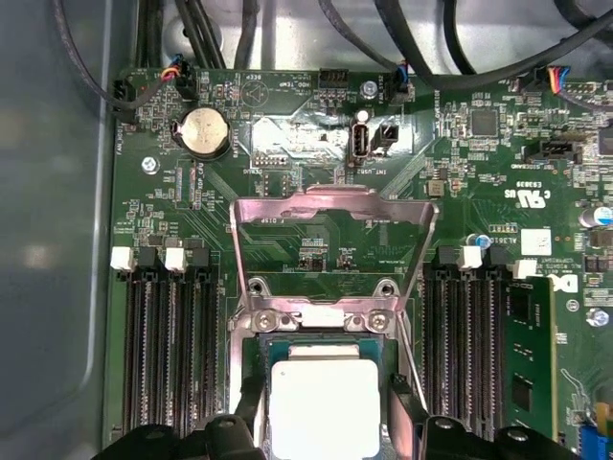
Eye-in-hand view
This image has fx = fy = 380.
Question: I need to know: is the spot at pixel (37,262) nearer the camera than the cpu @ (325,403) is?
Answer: yes

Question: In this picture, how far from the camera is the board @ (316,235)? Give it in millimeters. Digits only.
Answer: 164

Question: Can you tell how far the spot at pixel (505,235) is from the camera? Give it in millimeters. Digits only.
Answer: 166

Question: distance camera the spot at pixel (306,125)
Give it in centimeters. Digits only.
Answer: 16.7

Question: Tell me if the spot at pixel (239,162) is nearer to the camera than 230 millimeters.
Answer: yes

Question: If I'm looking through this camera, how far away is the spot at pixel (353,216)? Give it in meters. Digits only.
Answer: 0.165

